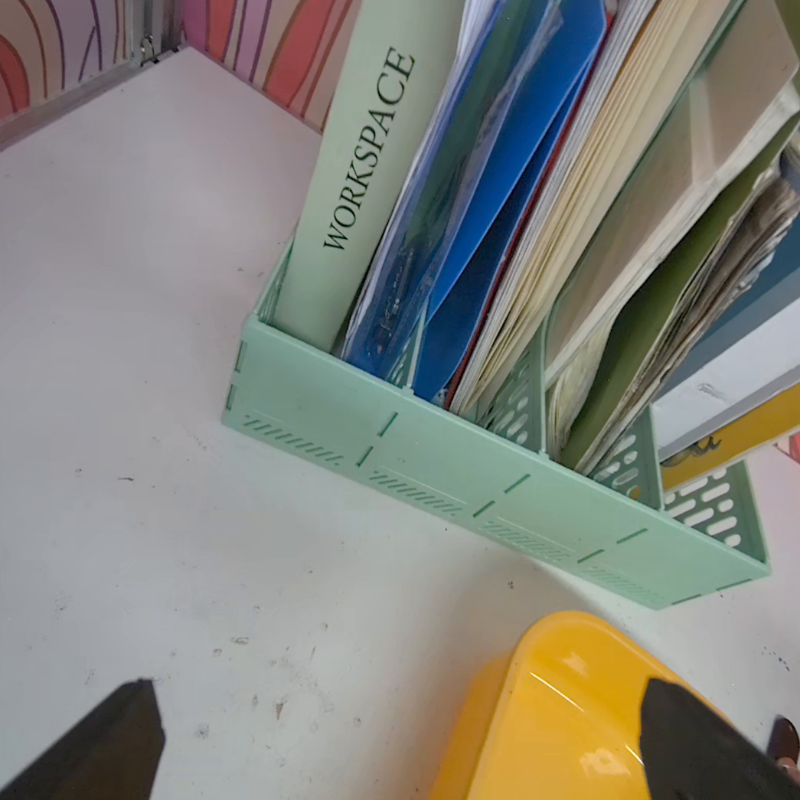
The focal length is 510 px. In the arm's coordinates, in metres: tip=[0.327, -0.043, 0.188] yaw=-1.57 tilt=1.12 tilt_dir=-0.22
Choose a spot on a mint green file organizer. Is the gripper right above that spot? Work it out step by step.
Mint green file organizer: at (661, 550)
Going straight down, the gripper lands at: (233, 764)
Offset right in the picture ≈ 0.221 m
Offset up in the picture ≈ 0.104 m
Picture right, in the arm's axes = (cos(yaw), sin(yaw)) = (cos(-1.57), sin(-1.57)) = (0.001, -1.000)
Picture up, in the arm's axes = (-sin(yaw), cos(yaw)) = (1.000, 0.001)
Move = offset right × picture right + offset up × picture up = 0.221 × (0.001, -1.000) + 0.104 × (1.000, 0.001) = (0.104, -0.221) m
Goal = tip + move = (0.327, -0.043) + (0.104, -0.221) = (0.431, -0.264) m
Length of the move = √(0.104² + (-0.221)²) = 0.244 m
Lined up (within 0.02 m)? 0.244 ≥ 0.02, so no
